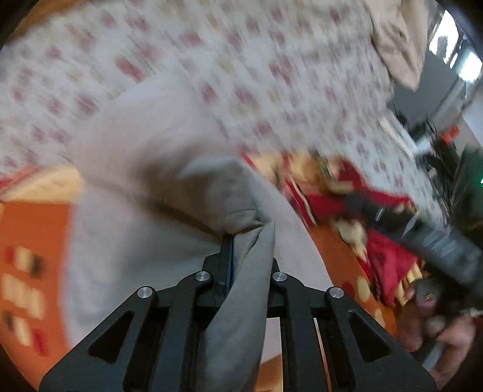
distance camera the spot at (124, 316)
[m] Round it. 0.05 m
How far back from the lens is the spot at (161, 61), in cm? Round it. 21 cm
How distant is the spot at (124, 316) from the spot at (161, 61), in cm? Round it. 32 cm
